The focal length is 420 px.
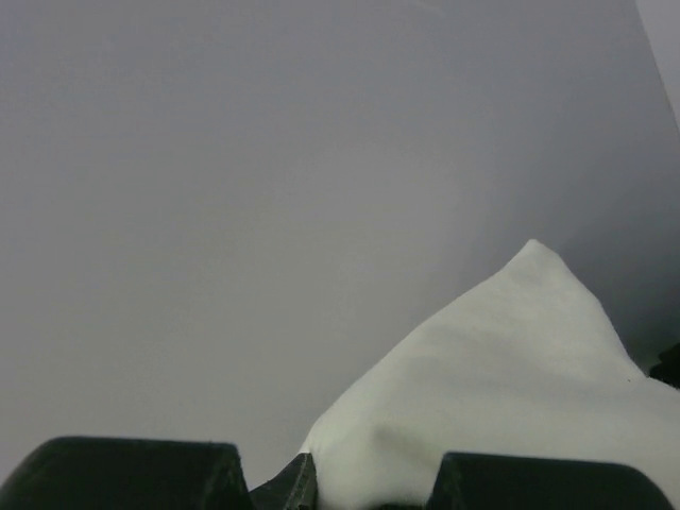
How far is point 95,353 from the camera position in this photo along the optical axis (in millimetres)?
253

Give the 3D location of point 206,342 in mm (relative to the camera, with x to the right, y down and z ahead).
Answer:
(-84, 57, 266)

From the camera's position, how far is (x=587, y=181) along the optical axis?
0.282 metres

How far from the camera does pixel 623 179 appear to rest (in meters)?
0.288

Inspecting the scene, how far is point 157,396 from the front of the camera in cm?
28.2

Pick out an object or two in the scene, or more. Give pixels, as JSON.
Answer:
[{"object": "white cloth", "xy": [499, 393]}]

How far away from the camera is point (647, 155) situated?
282mm

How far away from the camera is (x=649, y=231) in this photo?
327 mm

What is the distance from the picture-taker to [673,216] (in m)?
0.323

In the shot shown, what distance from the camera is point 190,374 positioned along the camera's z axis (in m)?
0.278

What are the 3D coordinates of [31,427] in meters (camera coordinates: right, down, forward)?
(-0.202, 0.115, 0.272)
